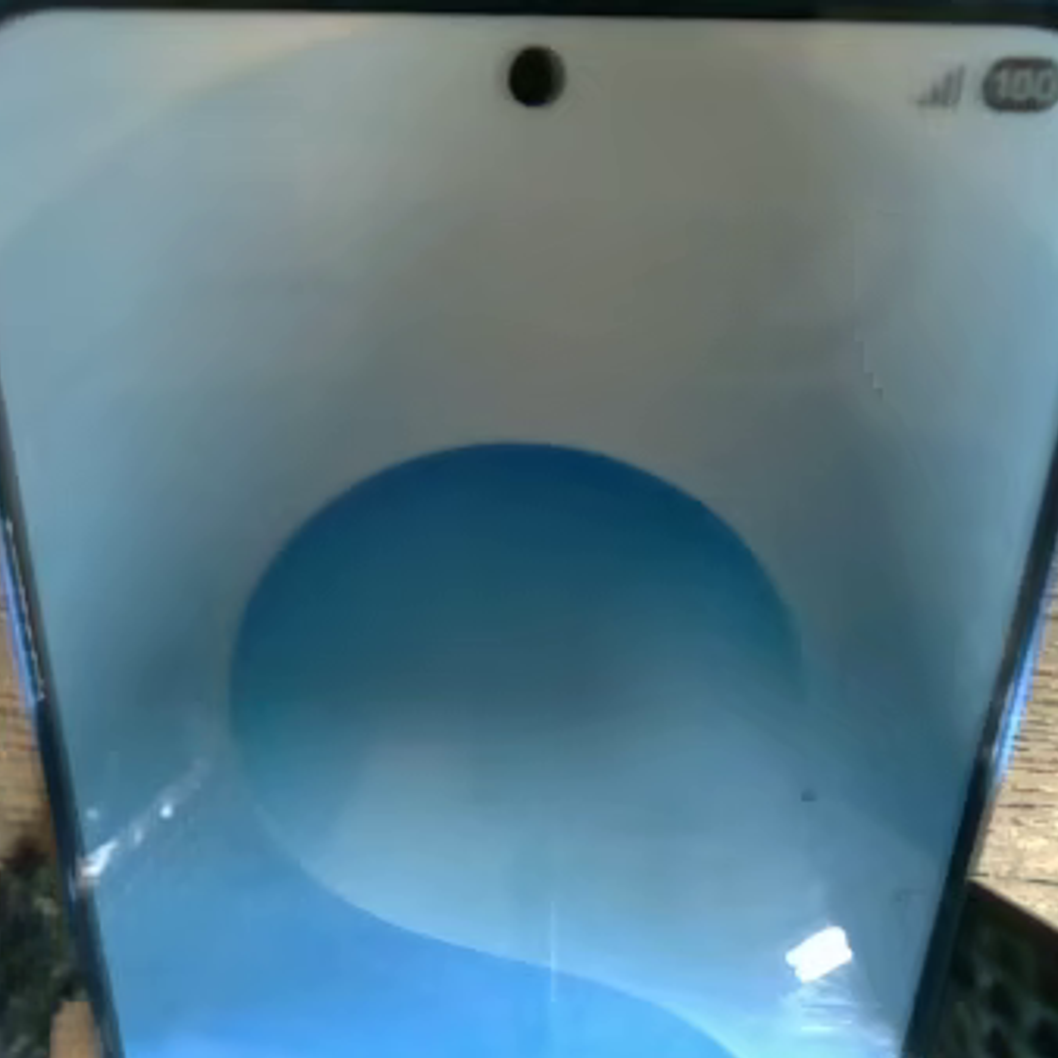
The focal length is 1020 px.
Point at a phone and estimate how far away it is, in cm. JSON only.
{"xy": [539, 330], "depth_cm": 7.0}
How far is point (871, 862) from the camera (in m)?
0.086
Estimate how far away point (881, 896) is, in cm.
8.7
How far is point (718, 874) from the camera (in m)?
0.085
